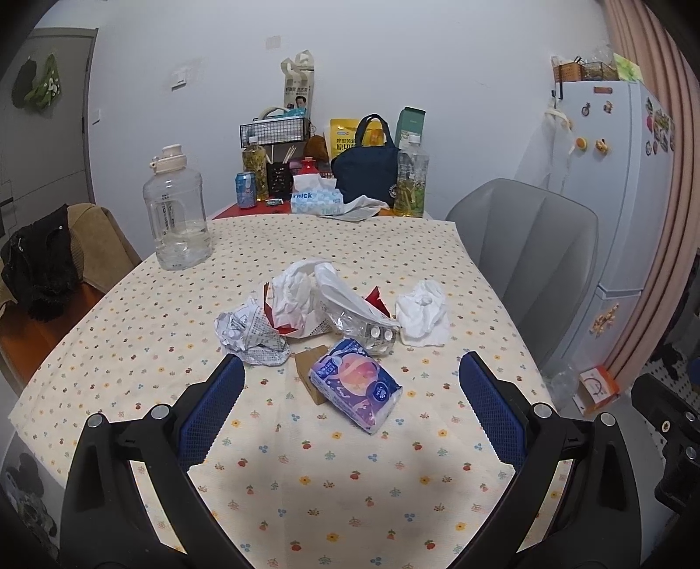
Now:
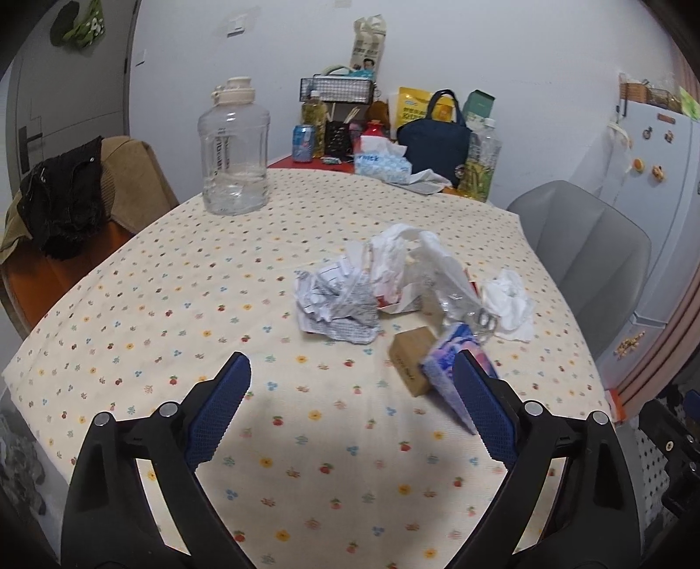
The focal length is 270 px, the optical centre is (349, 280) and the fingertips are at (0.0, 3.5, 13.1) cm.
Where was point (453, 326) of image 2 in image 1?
[338, 342]
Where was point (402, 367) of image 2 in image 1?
[304, 381]
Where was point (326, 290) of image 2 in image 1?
[239, 325]
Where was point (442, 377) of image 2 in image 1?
[323, 385]
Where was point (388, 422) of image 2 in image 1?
[293, 426]
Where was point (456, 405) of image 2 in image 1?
[344, 409]
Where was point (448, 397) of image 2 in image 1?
[334, 402]
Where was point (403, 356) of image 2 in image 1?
[303, 372]
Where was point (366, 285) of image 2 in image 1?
[263, 317]
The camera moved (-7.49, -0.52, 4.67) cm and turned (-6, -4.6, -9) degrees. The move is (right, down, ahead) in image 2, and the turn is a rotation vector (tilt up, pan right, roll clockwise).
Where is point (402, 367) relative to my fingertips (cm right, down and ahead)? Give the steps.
Match in image 1: (304, 381)
Lens distortion: too large to triangulate
Depth by eye ≈ 19.6 cm
Right of the camera ≈ 4.0 cm
Down from the camera ≈ 6.7 cm
Offset = (right, down, depth) - fingertips = (4.0, 6.7, 19.6) - (0.0, 3.5, 13.1) = (4.0, 3.2, 6.5) cm
Between the fingers? no
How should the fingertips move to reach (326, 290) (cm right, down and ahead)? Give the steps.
Match in image 1: (239, 325)
Lens distortion: too large to triangulate
Depth by eye ≈ 21.5 cm
Right of the camera = (x - centre x) * depth / focal length = (326 - 349) * 21.5 / 270 = -1.8 cm
Down from the camera = (y - centre y) * depth / focal length = (290 - 280) * 21.5 / 270 = 0.8 cm
Offset = (right, down, depth) - fingertips = (-1.8, 0.8, 21.5) - (0.0, 3.5, 13.1) = (-1.8, -2.7, 8.4) cm
Between the fingers? no
